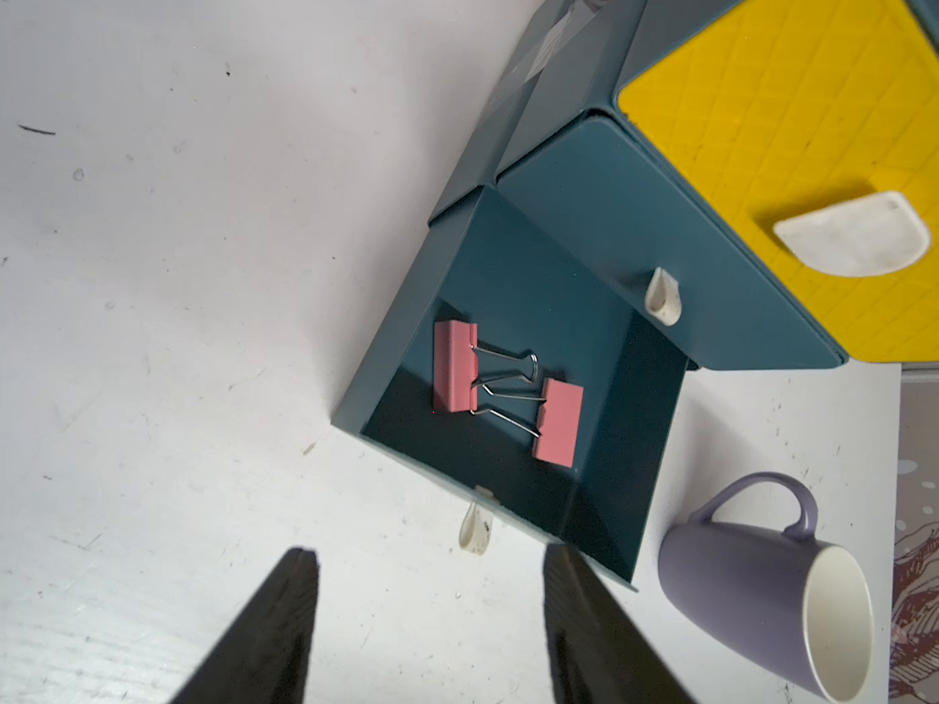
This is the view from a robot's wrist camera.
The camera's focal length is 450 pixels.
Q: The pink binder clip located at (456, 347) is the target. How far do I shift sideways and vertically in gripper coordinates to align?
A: 1.4 cm to the right and 5.8 cm down
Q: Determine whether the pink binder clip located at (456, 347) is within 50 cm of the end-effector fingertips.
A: yes
